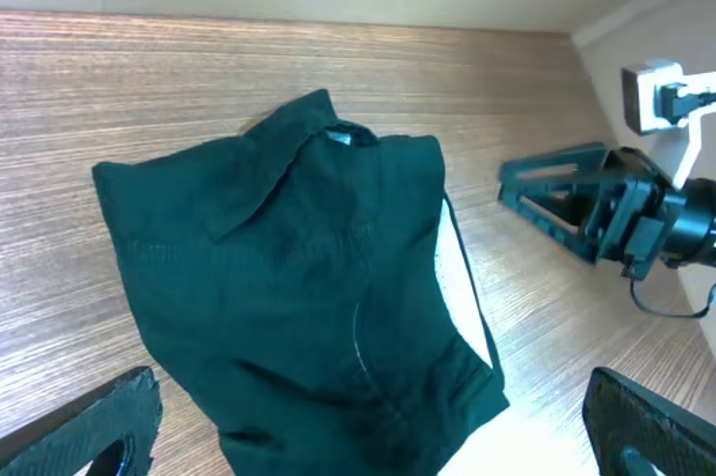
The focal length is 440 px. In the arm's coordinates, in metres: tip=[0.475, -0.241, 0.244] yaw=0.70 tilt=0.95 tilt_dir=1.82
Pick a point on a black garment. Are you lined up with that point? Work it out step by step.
Black garment: pixel (274, 223)
Where the gripper would land if lowered vertically: (176, 395)
Gap right in the image: about 0.049 m
Gap up in the image: about 0.131 m
Image right, in the arm's axes = (cos(yaw), sin(yaw)) = (cos(0.70), sin(0.70)) = (0.765, 0.644)
Image up, in the arm's axes = (-sin(yaw), cos(yaw)) = (-0.644, 0.765)
Move = gap right * image right + gap up * image up = 0.049 * (0.765, 0.644) + 0.131 * (-0.644, 0.765) = (-0.047, 0.132) m
Goal = tip + move = (0.475, -0.241) + (-0.047, 0.132) = (0.428, -0.109) m
Length of the move = sqrt((-0.047)^2 + 0.132^2) = 0.140 m
Lined up (within 0.02 m)? 0.140 >= 0.02, so no
